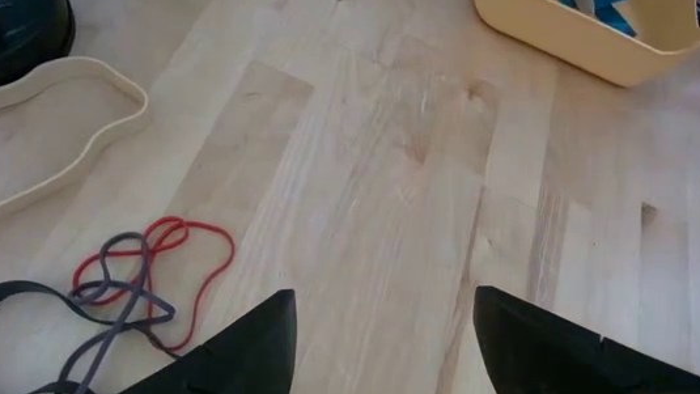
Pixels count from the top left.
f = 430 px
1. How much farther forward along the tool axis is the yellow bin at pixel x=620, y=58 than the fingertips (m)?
0.287 metres
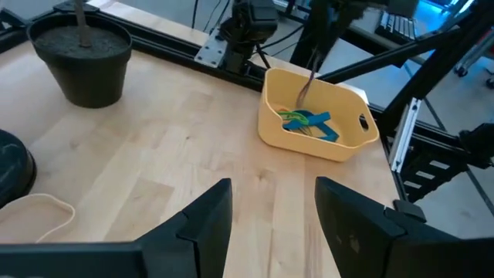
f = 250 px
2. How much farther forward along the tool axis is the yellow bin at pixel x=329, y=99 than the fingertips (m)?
0.410 metres
